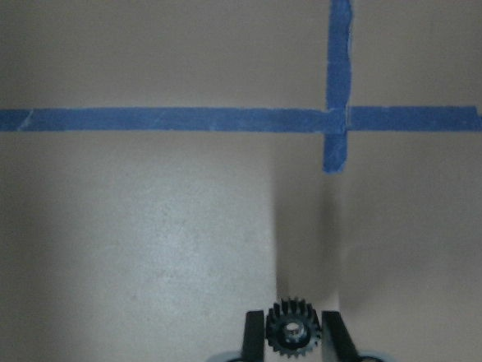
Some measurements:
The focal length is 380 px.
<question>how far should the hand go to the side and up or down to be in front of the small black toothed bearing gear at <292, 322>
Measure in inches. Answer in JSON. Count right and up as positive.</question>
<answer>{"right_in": 0.0, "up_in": 0.4}</answer>
